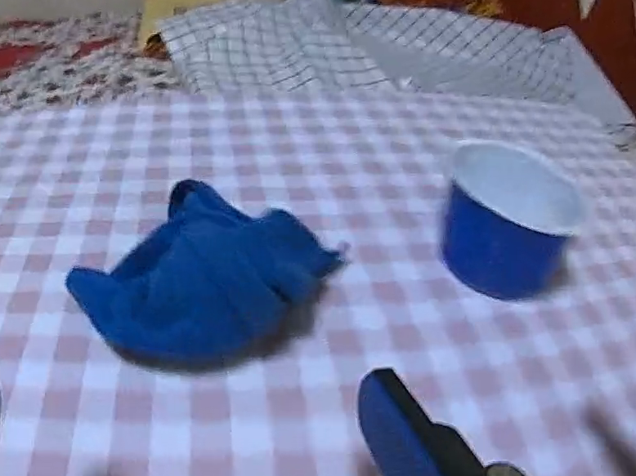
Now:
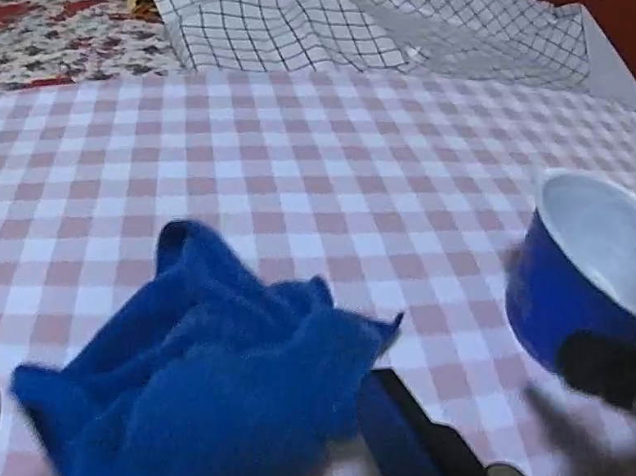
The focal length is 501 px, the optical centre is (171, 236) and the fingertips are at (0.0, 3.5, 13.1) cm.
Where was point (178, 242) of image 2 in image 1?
[182, 198]
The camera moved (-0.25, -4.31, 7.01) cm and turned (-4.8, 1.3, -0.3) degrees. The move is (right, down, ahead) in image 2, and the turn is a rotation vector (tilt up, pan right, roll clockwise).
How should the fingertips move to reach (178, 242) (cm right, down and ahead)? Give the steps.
In image 1: (182, 198)
Lens distortion: small
With the camera's turn undone = (182, 198) rotated by (4.8, -1.3, 0.3) degrees = (171, 155)
Shift in y = 155 - 242 = -87 px
Pixels from centre = 155 - 236 = -81 px
Depth = (focal length × move down - pixels from centre × move ahead) / shift = (501 × (-4.31) - (-81) × 7.01) / (-87) = (-2159.31 - (-567.81)) / (-87) = -1591.5 / (-87) = 18.3 cm
Right of the camera = (x - centre x) × depth / focal length = (178 - 171) × 18.3 / 501 = 0.3 cm
Down from the camera = (y - centre y) × depth / focal length = (242 - 236) × 18.3 / 501 = 0.2 cm
From the fingertips = (right, down, depth) - fingertips = (0.3, 0.2, 18.3) - (0.0, 3.5, 13.1) = (0.3, -3.3, 5.2) cm
Would closing now pinch that exact spot? no
